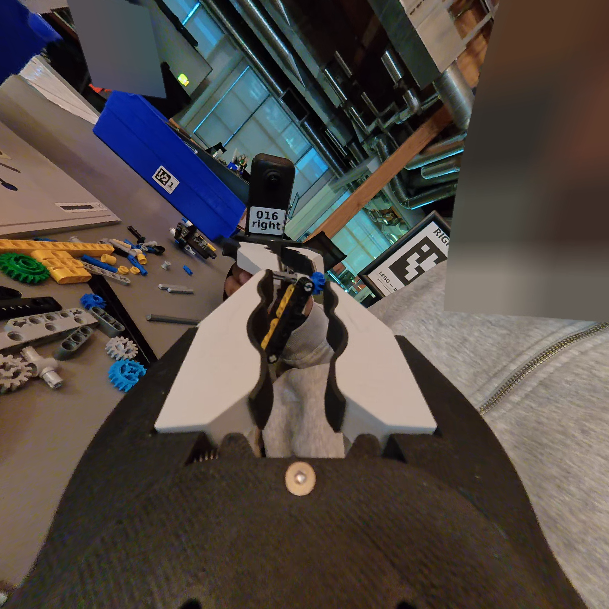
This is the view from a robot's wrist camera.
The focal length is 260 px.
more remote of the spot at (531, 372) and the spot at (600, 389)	The spot at (531, 372)
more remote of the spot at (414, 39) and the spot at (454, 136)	The spot at (454, 136)
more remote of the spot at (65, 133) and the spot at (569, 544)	The spot at (65, 133)
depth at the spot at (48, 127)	32 cm
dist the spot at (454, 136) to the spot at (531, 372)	299 cm
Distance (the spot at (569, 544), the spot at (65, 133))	62 cm
